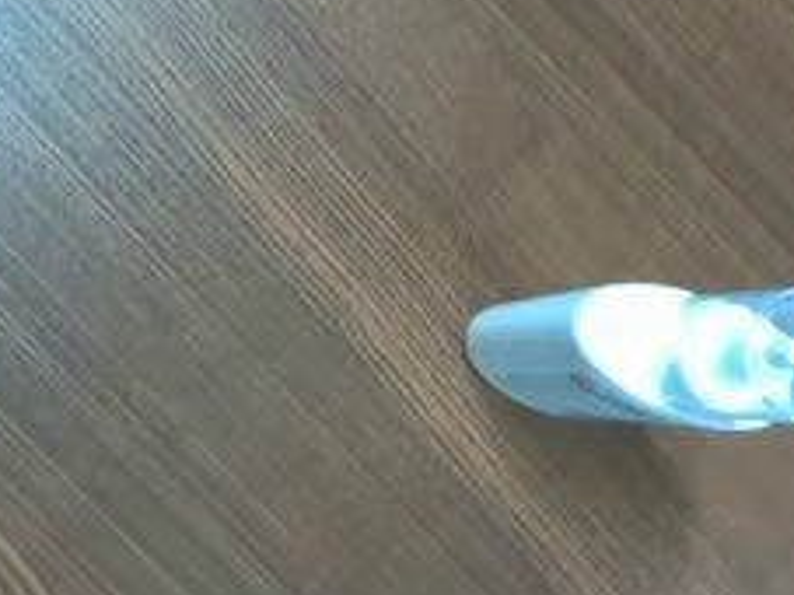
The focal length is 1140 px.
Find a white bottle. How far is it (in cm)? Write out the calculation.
Pixel: (631, 348)
Edges: (666, 420), (669, 287)
Span in pixels = √((669 − 666)² + (420 − 287)²) = 133 px
True span ≈ 3.3 cm
Depth = focal length × true span ÷ span in pixels = 1140 × 3.3 ÷ 133 = 28.3 cm
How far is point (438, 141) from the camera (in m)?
0.39
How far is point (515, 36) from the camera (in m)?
0.40
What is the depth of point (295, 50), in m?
0.38
